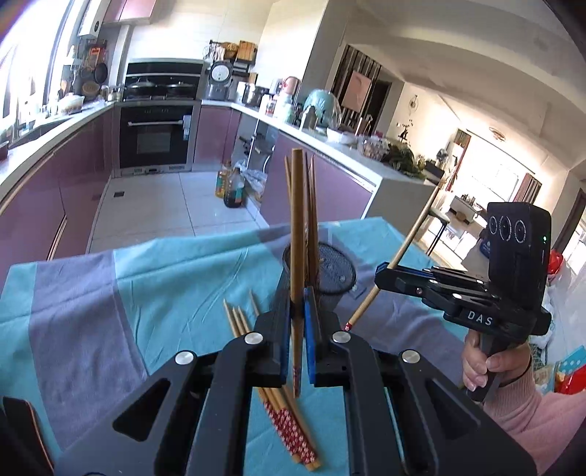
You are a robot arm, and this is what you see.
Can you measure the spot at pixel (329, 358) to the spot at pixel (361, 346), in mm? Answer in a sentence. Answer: The segment joining the spot at pixel (329, 358) and the spot at pixel (361, 346) has a length of 12 mm.
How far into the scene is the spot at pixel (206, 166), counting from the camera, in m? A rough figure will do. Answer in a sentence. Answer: The camera is separated from the spot at pixel (206, 166) by 2.21 m.
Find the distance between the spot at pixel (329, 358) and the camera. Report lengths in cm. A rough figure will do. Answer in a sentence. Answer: The depth of the spot at pixel (329, 358) is 7 cm.
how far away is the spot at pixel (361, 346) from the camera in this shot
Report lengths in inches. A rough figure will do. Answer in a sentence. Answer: Along the camera's viewing axis, the spot at pixel (361, 346) is 3 in out.
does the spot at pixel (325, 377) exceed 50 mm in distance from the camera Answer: yes
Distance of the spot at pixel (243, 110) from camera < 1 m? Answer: no
